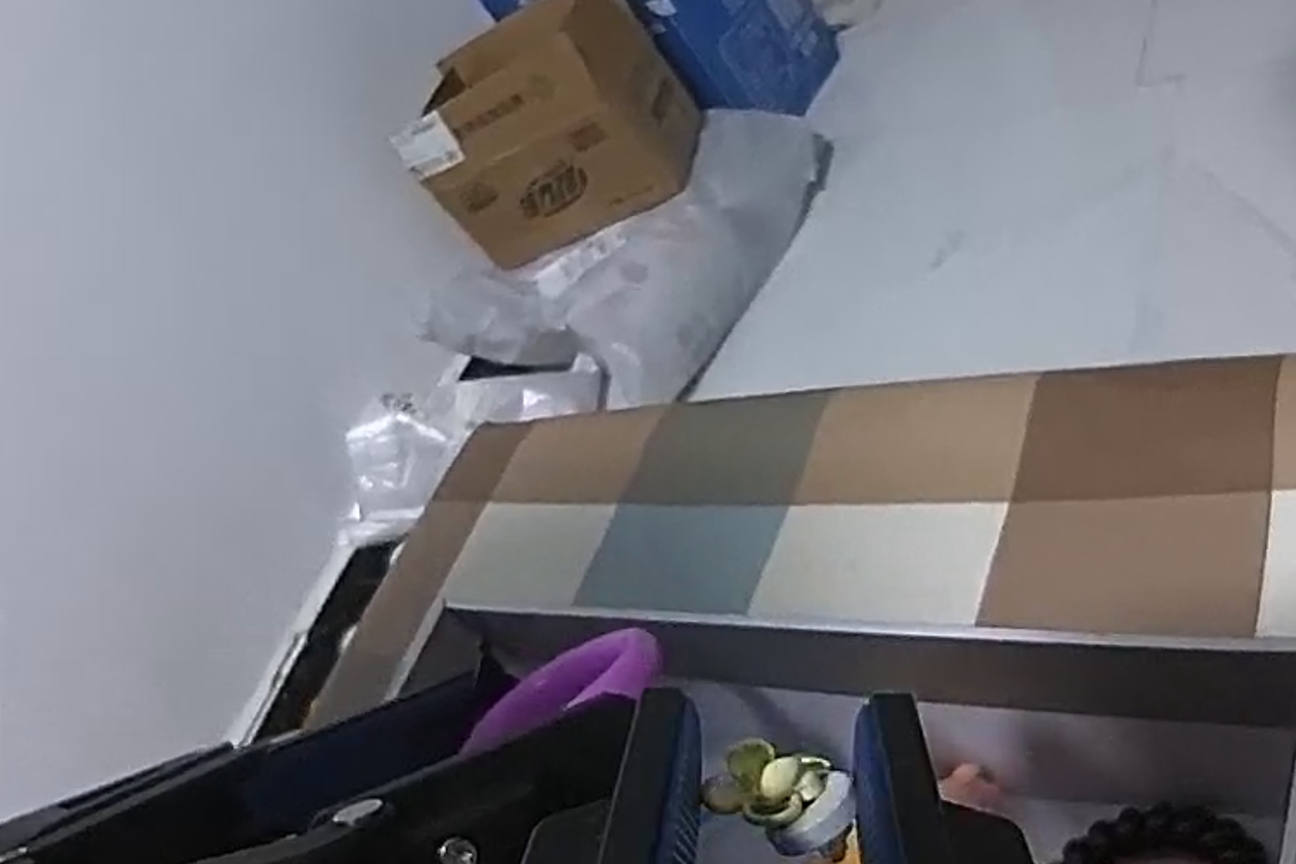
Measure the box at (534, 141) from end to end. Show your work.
Real span ≈ 29.3 cm
Edges: (442, 204), (661, 57)
Apparent span = sqrt((661 - 442)^2 + (204 - 57)^2) = 264 px
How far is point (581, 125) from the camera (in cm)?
106.0
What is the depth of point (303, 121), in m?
1.073
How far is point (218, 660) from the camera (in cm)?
99.1
